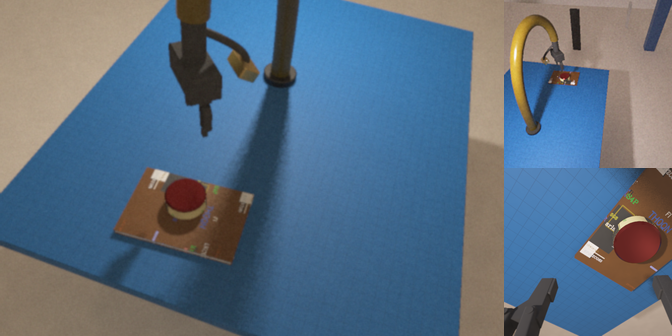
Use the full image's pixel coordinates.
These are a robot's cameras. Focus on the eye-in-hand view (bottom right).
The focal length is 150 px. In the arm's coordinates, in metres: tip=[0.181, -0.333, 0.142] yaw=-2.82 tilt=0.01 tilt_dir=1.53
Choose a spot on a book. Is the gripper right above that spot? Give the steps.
Book: at (663, 208)
Spot straight below the gripper: (603, 210)
Offset right in the image: about 0.106 m
Offset up in the image: about 0.005 m
Image right, in the arm's axes = (cos(yaw), sin(yaw)) = (cos(-2.82), sin(-2.82)) = (-0.949, -0.316)
Image up, in the arm's axes = (-sin(yaw), cos(yaw)) = (0.316, -0.949)
Move = offset right * image right + offset up * image up = 0.106 * (-0.949, -0.316) + 0.005 * (0.316, -0.949) = (-0.099, -0.038) m
Target = tip + move = (0.181, -0.333) + (-0.099, -0.038) = (0.082, -0.371) m
Length of the move = sqrt((-0.099)^2 + (-0.038)^2) = 0.106 m
Lined up (within 0.02 m)? 0.106 >= 0.02, so no
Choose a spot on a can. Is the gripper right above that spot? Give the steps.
Can: at (636, 239)
Spot straight below the gripper: (603, 210)
Offset right in the image: about 0.055 m
Offset up in the image: about -0.038 m
Image right, in the arm's axes = (cos(yaw), sin(yaw)) = (cos(-2.82), sin(-2.82)) = (-0.949, -0.316)
Image up, in the arm's axes = (-sin(yaw), cos(yaw)) = (0.316, -0.949)
Move = offset right * image right + offset up * image up = 0.055 * (-0.949, -0.316) + (-0.038) * (0.316, -0.949) = (-0.064, 0.019) m
Target = tip + move = (0.181, -0.333) + (-0.064, 0.019) = (0.117, -0.314) m
Length of the move = sqrt((-0.064)^2 + 0.019^2) = 0.067 m
Lined up (within 0.02 m)? 0.067 >= 0.02, so no
